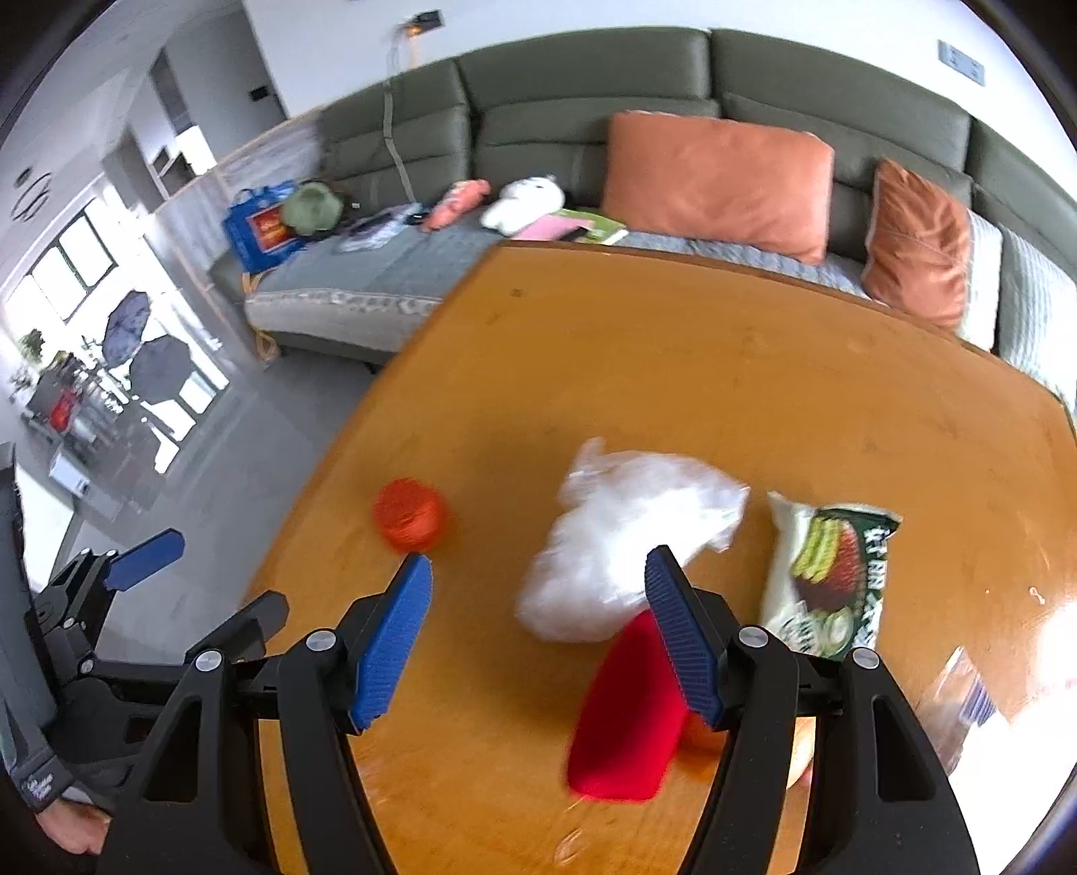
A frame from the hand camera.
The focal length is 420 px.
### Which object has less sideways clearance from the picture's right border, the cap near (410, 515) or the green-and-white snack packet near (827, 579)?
The green-and-white snack packet

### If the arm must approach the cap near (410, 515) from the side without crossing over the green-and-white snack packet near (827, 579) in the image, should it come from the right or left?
Left

